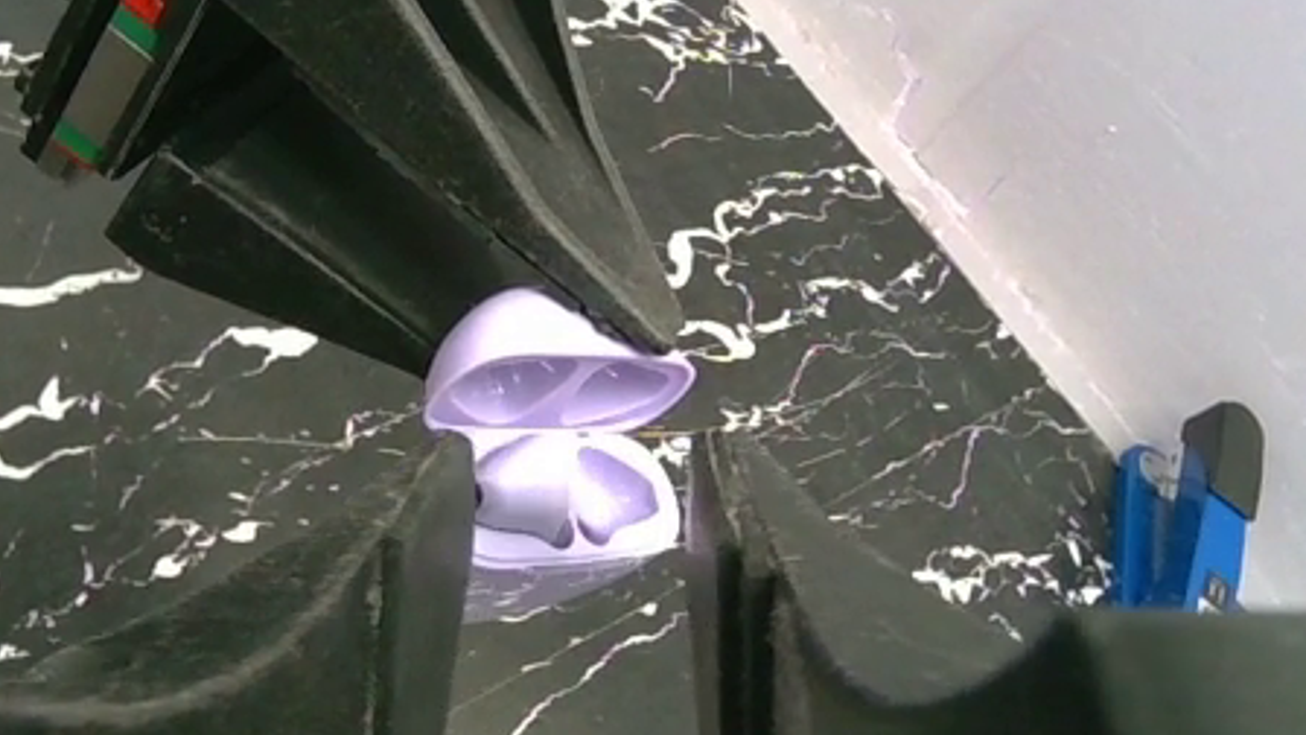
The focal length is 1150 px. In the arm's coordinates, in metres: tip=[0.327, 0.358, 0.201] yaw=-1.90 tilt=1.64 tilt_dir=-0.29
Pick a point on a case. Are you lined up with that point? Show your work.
Case: pixel (558, 444)
Going straight down, the gripper lands at: (536, 502)
Offset right in the picture ~ 0.002 m
Offset up in the picture ~ 0.009 m
Picture right, in the arm's axes = (cos(yaw), sin(yaw)) = (cos(-1.90), sin(-1.90)) = (-0.323, -0.946)
Picture up, in the arm's axes = (-sin(yaw), cos(yaw)) = (0.946, -0.323)
Move = offset right * picture right + offset up * picture up = 0.002 * (-0.323, -0.946) + 0.009 * (0.946, -0.323) = (0.008, -0.005) m
Target = tip + move = (0.327, 0.358) + (0.008, -0.005) = (0.335, 0.353) m
Length of the move = sqrt(0.008**2 + (-0.005)**2) = 0.009 m
Lined up (within 0.02 m)? 0.009 < 0.02, so yes
